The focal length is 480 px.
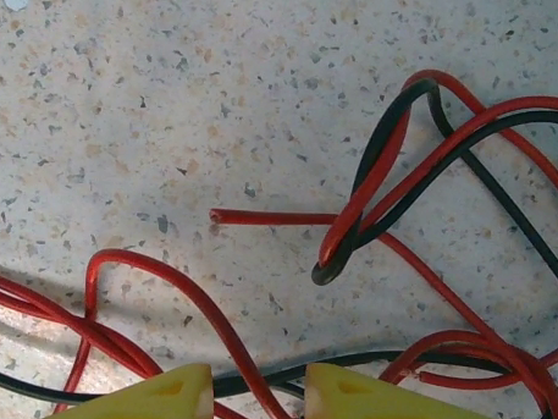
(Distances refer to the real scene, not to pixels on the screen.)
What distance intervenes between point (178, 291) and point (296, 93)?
0.217 feet

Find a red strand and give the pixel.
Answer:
(232, 343)

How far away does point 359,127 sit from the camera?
0.458 ft

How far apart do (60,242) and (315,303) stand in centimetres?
7.6

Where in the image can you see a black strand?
(348, 358)

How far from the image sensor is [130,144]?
131 millimetres

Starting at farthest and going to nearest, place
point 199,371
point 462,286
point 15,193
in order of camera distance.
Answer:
point 462,286
point 15,193
point 199,371

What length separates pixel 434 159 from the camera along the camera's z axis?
13.7cm

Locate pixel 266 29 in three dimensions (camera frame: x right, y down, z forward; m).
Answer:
(-0.003, -0.050, 0.133)

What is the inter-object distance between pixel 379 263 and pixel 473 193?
35mm

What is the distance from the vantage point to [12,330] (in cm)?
13.3

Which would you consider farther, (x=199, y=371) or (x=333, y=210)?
(x=333, y=210)

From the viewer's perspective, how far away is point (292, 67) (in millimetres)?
135

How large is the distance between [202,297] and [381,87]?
78 mm

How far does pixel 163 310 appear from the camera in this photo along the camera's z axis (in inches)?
5.44

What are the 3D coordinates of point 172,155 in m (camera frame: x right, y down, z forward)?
(-0.030, -0.015, 0.133)

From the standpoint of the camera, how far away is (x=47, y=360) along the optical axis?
0.444 feet

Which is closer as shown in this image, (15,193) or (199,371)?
(199,371)

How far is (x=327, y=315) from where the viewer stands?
145 mm
